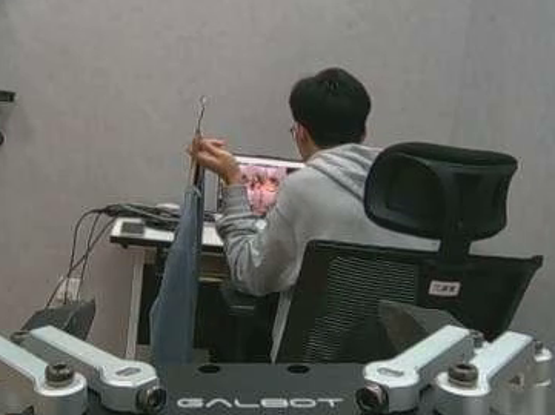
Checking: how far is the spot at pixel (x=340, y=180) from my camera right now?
131.1cm.
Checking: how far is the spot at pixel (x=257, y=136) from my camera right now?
230.5cm.
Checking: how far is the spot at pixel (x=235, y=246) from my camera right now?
142.1cm.
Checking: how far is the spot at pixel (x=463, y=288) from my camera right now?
111.3cm.
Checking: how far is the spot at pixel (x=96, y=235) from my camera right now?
225.0cm.
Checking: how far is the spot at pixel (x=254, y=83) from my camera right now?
226.8cm.
